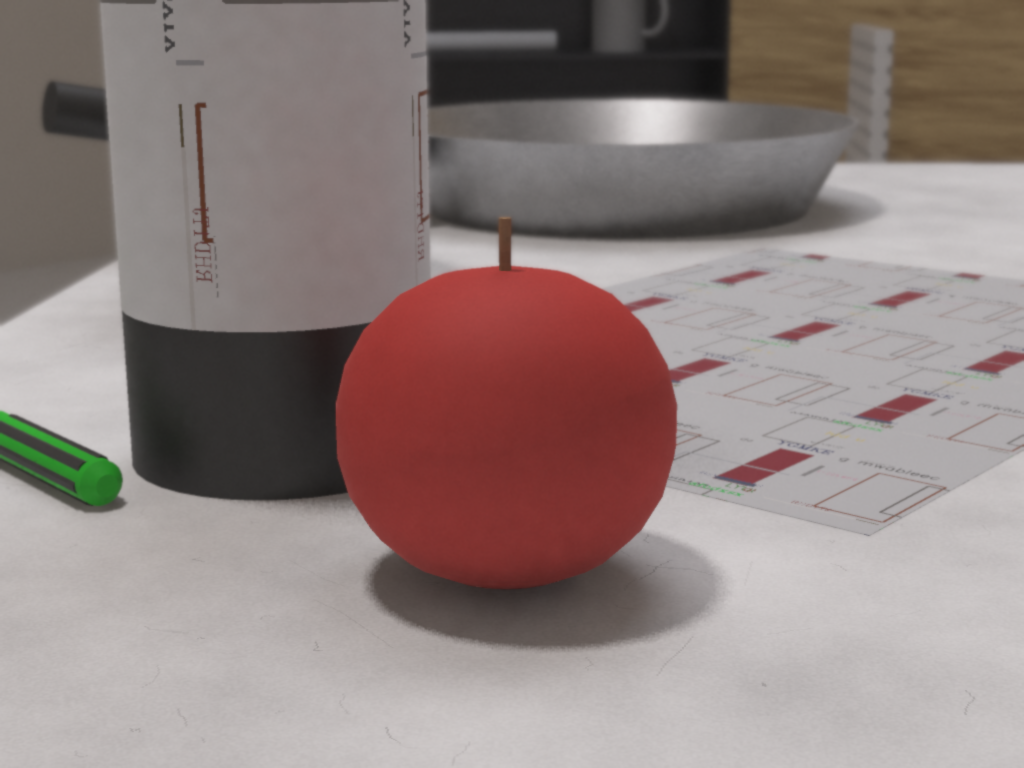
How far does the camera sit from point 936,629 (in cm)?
29.5

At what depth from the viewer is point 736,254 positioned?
0.678m

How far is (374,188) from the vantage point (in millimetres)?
361

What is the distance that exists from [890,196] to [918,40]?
3449 millimetres

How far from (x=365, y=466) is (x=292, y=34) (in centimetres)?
10.4

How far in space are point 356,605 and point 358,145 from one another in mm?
108

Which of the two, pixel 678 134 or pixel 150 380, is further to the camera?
pixel 678 134

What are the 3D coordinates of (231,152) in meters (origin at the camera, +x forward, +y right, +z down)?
(0.348, -0.061, -0.051)

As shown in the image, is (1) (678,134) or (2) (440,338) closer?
(2) (440,338)

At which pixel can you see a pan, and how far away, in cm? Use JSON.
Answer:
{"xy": [596, 173], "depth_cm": 69.6}

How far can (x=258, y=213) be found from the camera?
1.152 feet

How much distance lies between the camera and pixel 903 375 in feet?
1.562

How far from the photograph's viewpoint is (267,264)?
0.354m

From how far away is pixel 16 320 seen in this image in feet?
1.835

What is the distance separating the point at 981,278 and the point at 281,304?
14.01 inches

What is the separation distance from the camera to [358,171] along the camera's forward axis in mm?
357

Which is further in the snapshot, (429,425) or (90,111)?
(90,111)

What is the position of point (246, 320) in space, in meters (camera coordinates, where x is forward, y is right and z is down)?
(0.357, -0.060, -0.014)
